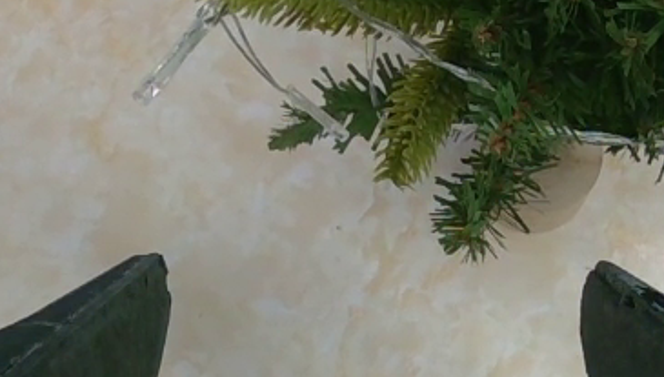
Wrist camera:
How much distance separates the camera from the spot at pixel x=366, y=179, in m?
It's about 0.519 meters away.
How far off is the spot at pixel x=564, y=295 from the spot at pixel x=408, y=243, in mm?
That's roughly 102 millimeters.
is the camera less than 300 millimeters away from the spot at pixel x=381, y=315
No.
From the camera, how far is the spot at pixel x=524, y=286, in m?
It's about 0.483 meters away.
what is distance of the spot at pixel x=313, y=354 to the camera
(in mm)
That's 489 millimeters.
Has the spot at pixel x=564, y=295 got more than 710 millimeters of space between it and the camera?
No.
